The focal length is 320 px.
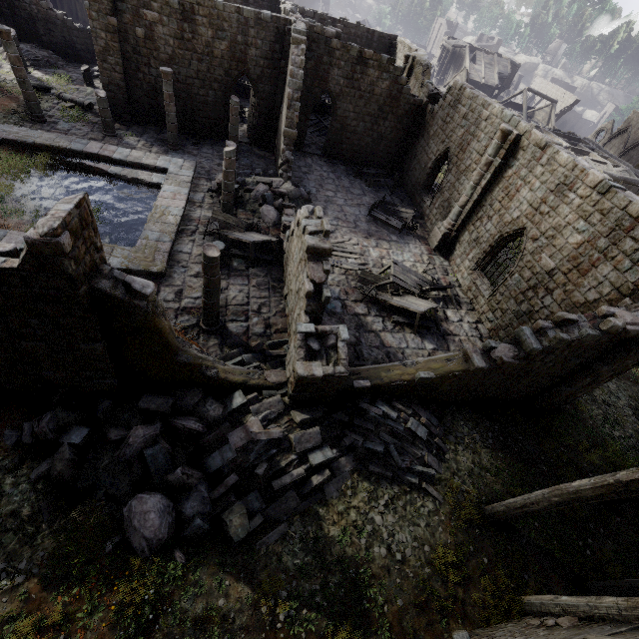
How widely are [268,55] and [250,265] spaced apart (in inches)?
555

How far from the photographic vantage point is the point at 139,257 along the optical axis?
12.3 m

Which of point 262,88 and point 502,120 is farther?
point 262,88

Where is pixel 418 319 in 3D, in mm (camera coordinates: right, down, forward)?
(4137, -21, 13305)

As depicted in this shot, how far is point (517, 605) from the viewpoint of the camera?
7.81 metres

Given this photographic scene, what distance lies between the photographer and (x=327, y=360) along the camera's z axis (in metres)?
8.65

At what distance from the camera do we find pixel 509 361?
9852 millimetres

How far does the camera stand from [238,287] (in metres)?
13.0

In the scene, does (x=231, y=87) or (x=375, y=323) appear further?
(x=231, y=87)

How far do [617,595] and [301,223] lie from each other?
12658 mm

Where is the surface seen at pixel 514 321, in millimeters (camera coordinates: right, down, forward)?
(8338, 107, 13648)

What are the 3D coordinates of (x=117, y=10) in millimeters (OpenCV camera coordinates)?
(-10580, -16170, 16719)

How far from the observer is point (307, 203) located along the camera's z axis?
18844 millimetres

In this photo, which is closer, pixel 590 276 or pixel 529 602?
pixel 529 602

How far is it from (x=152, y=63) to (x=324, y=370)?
21511mm

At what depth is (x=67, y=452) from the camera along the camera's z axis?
277 inches

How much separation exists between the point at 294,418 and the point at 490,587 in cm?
628

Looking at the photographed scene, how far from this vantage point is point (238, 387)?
8891mm

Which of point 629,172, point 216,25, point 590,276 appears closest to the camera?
point 590,276

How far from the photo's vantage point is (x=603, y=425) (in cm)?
1320

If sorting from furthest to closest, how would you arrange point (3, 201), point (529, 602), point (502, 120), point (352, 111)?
point (352, 111)
point (502, 120)
point (3, 201)
point (529, 602)

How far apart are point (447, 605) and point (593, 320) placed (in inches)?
336

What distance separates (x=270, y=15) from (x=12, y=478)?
23.2m
